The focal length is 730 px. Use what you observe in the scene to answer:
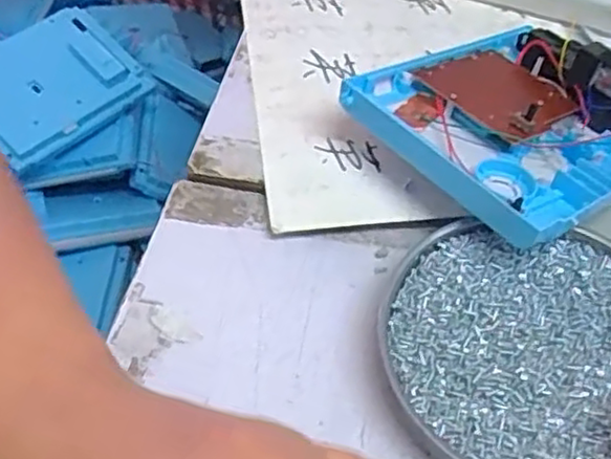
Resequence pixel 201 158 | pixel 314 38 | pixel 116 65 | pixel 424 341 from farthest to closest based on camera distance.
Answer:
pixel 116 65, pixel 314 38, pixel 201 158, pixel 424 341

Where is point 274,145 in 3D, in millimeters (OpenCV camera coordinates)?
(-17, -46, 404)

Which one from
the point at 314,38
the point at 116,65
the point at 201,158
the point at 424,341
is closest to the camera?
the point at 424,341

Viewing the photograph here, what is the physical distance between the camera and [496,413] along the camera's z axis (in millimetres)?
297

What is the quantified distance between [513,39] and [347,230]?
0.175 m

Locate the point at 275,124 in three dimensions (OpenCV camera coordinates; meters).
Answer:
(-0.016, -0.059, 0.414)

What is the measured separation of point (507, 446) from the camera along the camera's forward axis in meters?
0.285

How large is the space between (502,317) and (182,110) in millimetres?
586

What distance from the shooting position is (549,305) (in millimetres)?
327

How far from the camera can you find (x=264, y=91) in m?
0.432

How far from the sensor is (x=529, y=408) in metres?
0.298

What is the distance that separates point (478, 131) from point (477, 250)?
2.99 inches

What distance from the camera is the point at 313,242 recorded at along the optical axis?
0.370m

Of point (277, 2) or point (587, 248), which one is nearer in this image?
point (587, 248)

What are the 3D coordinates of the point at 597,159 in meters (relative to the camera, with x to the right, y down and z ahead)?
(0.154, -0.037, 0.371)

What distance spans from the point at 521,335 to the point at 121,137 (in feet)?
1.769

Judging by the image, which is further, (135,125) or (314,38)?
(135,125)

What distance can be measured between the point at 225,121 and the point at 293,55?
0.071 meters

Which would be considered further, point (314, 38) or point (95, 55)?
point (95, 55)

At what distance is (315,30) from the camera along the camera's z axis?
0.469 m

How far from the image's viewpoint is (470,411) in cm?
29.7

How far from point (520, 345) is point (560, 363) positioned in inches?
0.74

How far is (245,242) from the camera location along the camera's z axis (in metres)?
0.371
